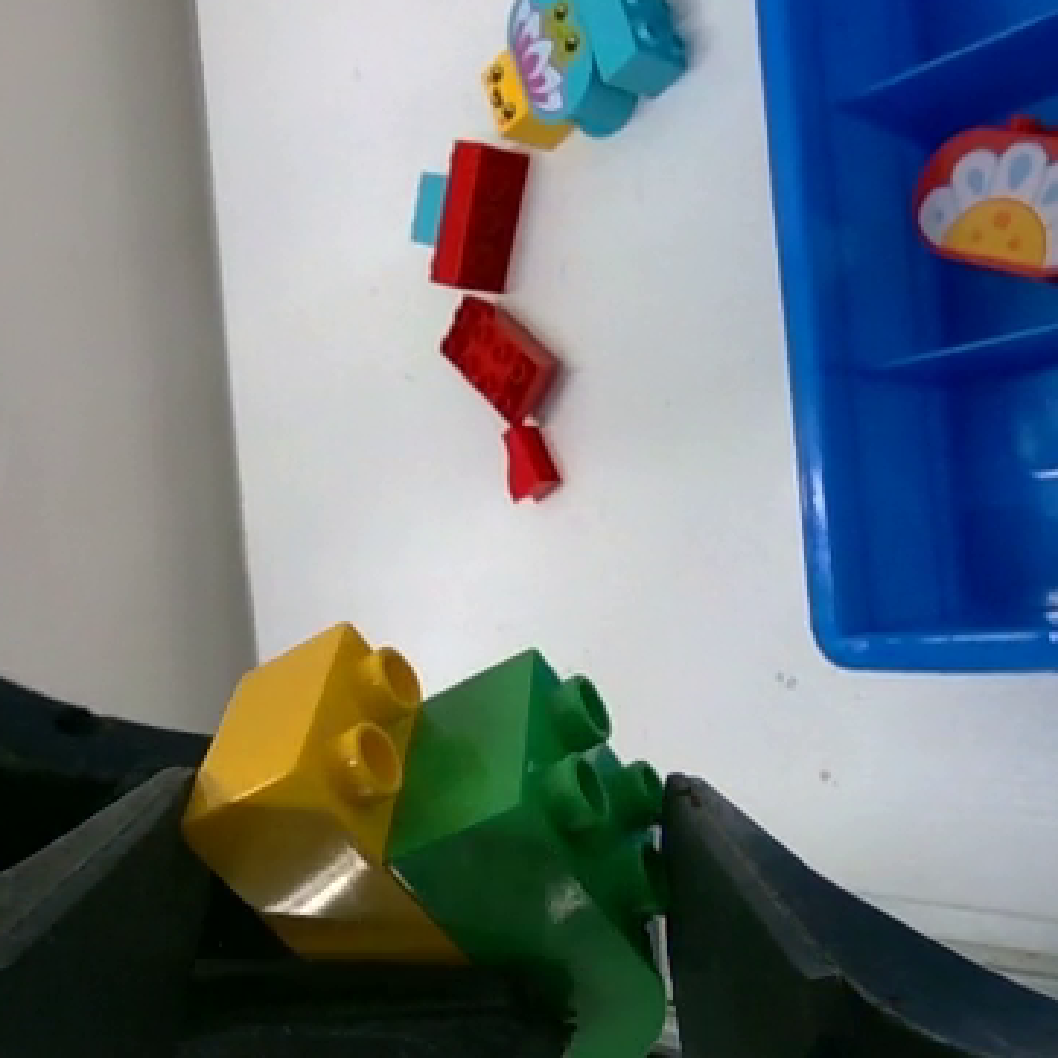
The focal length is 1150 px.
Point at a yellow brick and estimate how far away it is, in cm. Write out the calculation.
Location: (505, 97)
Edges: (485, 69), (551, 147)
Apparent span = sqrt((551 - 485)**2 + (147 - 69)**2) = 102 px
Actual span ~ 4.3 cm
Distance from the camera = focal length * actual span / apparent span = 1150 * 4.3 / 102 = 48.5 cm
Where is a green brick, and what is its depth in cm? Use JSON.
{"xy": [520, 840], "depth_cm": 12.7}
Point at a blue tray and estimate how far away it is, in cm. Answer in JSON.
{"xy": [986, 418], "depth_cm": 37.9}
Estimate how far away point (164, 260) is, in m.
0.77
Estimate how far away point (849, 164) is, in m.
0.35
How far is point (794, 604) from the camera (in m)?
0.45
